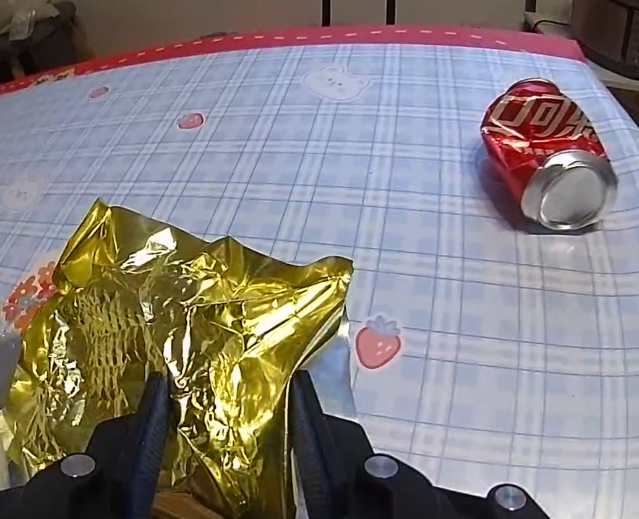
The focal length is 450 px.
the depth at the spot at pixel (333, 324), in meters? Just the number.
0.14

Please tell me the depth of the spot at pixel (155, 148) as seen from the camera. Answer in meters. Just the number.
0.37

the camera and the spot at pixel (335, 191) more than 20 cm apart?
Yes.

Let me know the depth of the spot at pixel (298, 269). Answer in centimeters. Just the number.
14

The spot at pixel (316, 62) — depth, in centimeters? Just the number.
42

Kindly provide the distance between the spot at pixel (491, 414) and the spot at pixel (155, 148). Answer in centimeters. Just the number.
34

